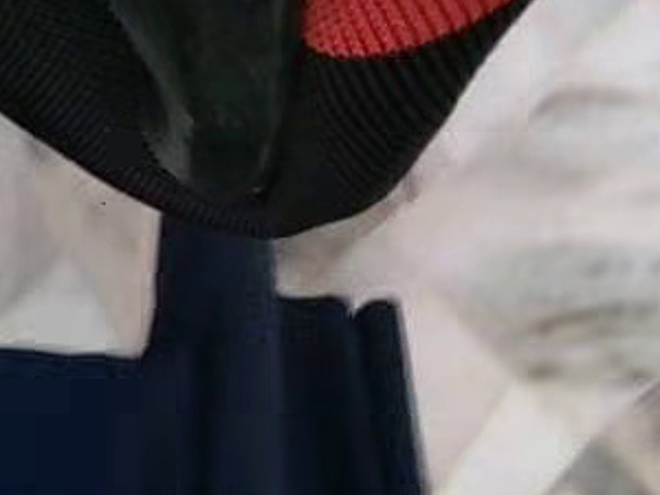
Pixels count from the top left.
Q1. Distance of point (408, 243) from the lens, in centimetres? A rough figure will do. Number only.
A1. 81

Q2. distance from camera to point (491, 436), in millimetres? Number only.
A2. 924

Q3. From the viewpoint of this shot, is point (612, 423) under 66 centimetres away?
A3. no

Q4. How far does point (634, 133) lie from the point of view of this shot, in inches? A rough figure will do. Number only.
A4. 31

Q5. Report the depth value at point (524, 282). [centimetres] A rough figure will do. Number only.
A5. 84

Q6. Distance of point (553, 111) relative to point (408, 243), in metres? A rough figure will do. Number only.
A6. 0.17

